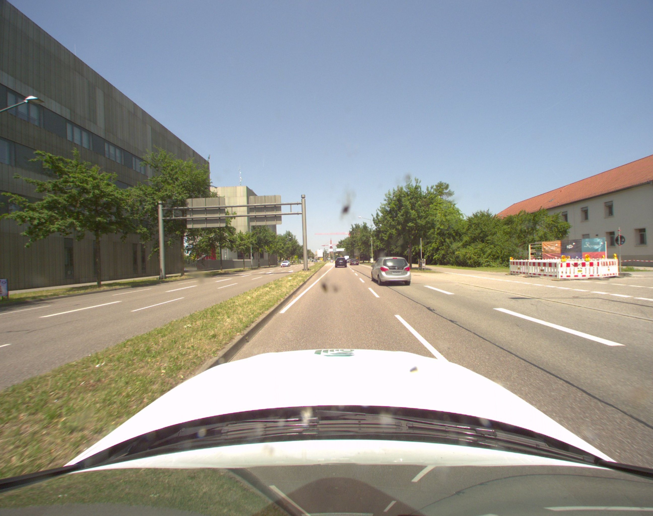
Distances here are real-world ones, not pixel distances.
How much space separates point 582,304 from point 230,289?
14.3 meters

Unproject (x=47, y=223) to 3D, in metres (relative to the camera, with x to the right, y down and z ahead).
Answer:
(-18.48, -2.09, 15.90)

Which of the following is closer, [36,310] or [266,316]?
[266,316]

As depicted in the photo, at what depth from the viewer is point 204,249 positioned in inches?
1291

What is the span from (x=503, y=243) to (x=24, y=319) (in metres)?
35.3

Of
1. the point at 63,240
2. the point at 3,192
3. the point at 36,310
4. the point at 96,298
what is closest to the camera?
the point at 36,310

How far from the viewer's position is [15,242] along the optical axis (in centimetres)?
1860

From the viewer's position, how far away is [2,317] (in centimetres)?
860

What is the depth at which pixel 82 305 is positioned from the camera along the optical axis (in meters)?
10.7

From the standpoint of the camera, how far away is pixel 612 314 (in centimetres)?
621

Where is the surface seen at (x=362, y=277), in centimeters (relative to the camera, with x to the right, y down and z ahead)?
(246, 161, 1942)

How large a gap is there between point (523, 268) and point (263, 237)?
49.0 metres

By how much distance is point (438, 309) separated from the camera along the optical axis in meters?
7.16

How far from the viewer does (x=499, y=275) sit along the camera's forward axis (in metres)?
17.3

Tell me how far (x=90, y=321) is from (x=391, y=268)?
1148 centimetres

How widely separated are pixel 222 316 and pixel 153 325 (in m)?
1.75

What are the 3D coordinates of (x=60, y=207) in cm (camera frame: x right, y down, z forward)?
(-1925, -342, 1738)

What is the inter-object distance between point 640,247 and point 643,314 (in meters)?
31.1

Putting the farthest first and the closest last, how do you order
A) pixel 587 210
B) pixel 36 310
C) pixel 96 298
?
pixel 587 210
pixel 96 298
pixel 36 310

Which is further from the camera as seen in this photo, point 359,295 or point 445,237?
point 445,237

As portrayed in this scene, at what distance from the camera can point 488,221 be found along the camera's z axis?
3031 centimetres

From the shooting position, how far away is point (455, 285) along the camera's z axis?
1287cm
